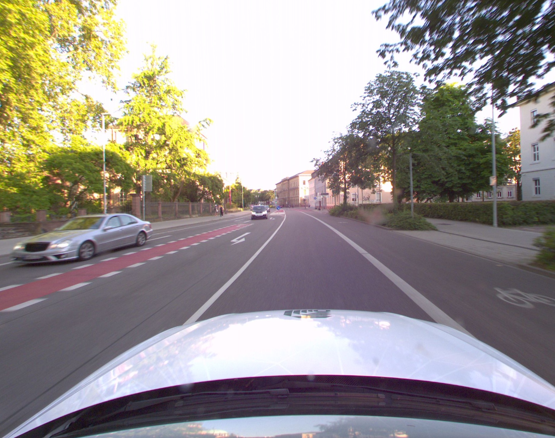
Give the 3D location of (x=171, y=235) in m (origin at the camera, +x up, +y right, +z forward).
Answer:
(-0.89, -5.85, 16.73)

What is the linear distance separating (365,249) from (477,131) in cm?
2629

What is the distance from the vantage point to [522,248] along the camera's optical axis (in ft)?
28.0

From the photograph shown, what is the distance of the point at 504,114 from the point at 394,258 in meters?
4.38

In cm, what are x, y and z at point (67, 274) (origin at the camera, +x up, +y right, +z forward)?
(-131, -506, 756)

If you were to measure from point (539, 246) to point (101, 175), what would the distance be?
82.6 ft

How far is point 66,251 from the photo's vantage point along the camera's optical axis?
350 inches

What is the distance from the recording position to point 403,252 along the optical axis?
857cm

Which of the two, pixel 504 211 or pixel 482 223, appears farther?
pixel 482 223

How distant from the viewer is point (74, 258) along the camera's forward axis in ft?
29.6

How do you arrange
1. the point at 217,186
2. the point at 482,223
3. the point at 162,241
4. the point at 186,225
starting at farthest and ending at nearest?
the point at 217,186
the point at 186,225
the point at 482,223
the point at 162,241

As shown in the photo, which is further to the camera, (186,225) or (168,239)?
(186,225)

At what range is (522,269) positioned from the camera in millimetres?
5983

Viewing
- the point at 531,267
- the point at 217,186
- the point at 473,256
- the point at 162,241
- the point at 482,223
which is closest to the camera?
the point at 531,267

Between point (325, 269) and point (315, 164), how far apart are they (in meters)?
28.1

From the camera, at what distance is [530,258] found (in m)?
6.67

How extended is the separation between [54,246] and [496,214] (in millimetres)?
19654

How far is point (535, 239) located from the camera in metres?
6.32

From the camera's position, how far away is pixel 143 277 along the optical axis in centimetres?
678

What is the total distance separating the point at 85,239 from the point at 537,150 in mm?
42362

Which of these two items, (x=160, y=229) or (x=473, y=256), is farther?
(x=160, y=229)

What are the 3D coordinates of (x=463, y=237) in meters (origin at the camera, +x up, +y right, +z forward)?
(-0.81, 8.11, 11.75)

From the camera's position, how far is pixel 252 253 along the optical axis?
29.9 feet
